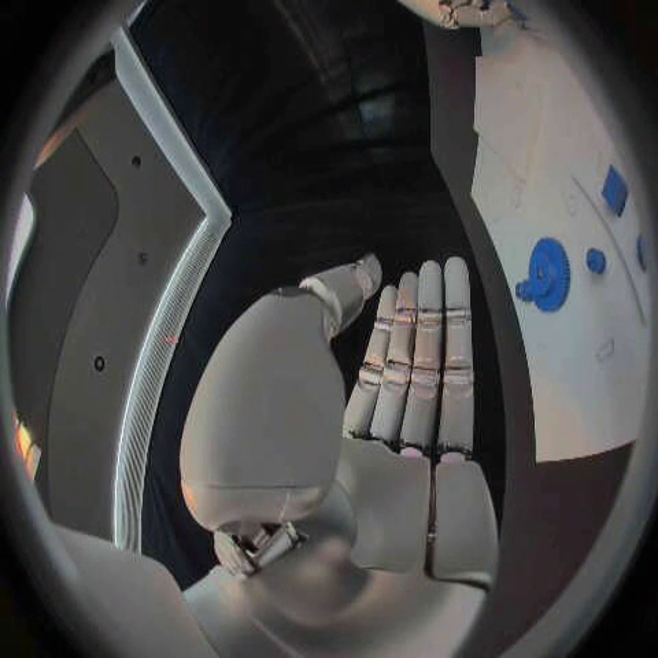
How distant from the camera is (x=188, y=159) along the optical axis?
1147 millimetres

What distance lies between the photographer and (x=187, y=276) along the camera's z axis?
46.17 inches

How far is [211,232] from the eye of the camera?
1.322m

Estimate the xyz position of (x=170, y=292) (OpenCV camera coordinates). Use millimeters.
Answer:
(-1208, -225, 1078)

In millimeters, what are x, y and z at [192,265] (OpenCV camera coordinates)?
(-1105, -413, 1205)

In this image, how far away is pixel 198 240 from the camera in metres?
1.236

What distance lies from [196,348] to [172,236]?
0.835m

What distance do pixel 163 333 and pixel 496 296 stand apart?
1.702m

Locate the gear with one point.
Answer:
(549, 272)

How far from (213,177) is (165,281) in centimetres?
91.4

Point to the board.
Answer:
(536, 124)

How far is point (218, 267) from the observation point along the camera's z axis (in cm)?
118.2

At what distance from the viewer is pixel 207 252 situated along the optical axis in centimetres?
129.3

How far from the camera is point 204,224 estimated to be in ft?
4.201

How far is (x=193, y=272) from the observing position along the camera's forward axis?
3.972 feet

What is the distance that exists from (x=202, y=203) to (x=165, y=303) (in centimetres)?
77.4
